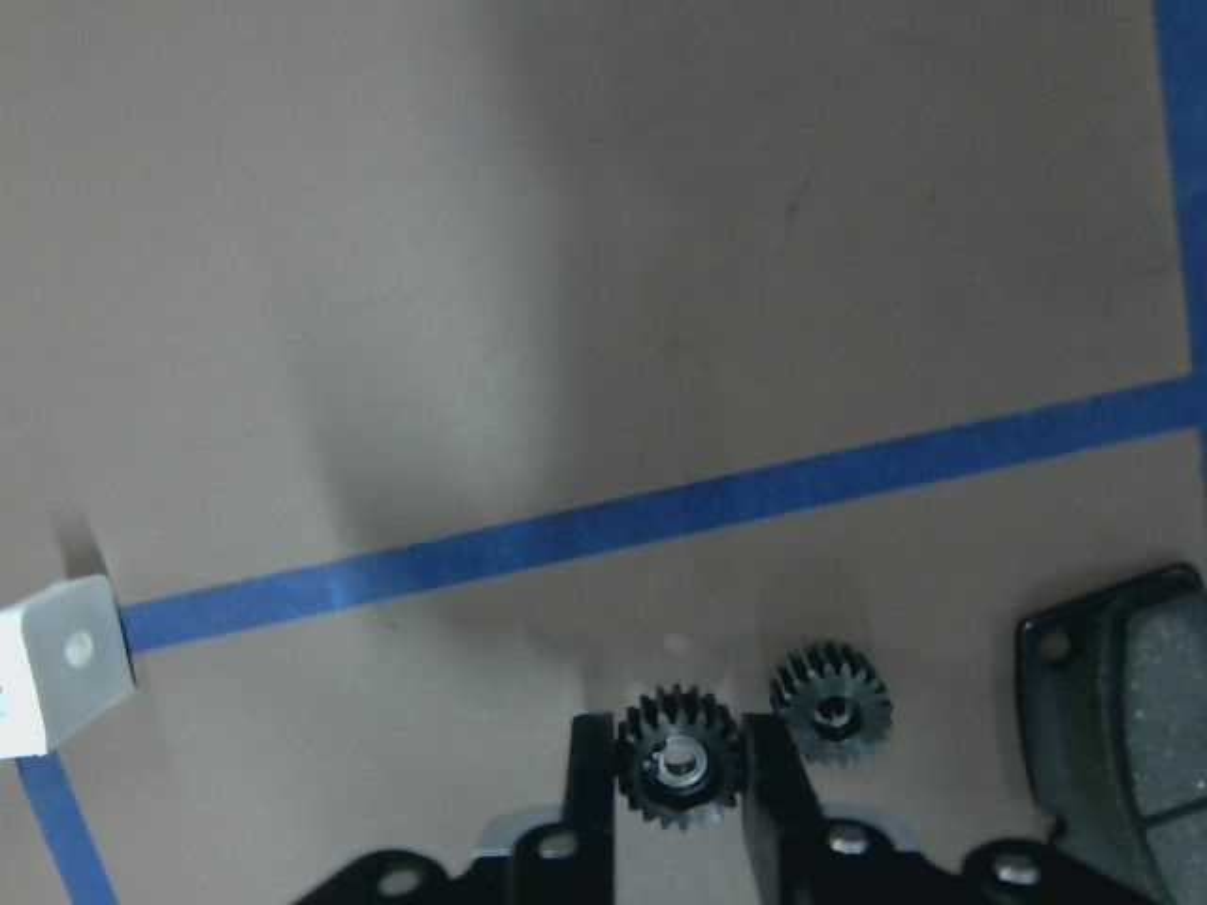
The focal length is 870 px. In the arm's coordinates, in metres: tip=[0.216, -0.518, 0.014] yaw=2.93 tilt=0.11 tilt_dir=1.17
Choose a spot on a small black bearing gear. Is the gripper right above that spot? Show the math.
Small black bearing gear: at (679, 777)
Going straight down, the gripper lands at: (676, 768)
Error right in the picture: about 0.000 m
Error up in the picture: about 0.006 m
Picture right, in the arm's axes = (cos(yaw), sin(yaw)) = (cos(2.93), sin(2.93)) = (-0.978, 0.210)
Picture up, in the arm's axes = (-sin(yaw), cos(yaw)) = (-0.210, -0.978)
Move = error right * picture right + error up * picture up = 0.000 * (-0.978, 0.210) + 0.006 * (-0.210, -0.978) = (-0.001, -0.006) m
New position = tip + move = (0.216, -0.518) + (-0.001, -0.006) = (0.215, -0.524) m
Length of the move = sqrt((-0.001)^2 + (-0.006)^2) = 0.006 m
Lined up (within 0.02 m)? 0.006 < 0.02, so yes
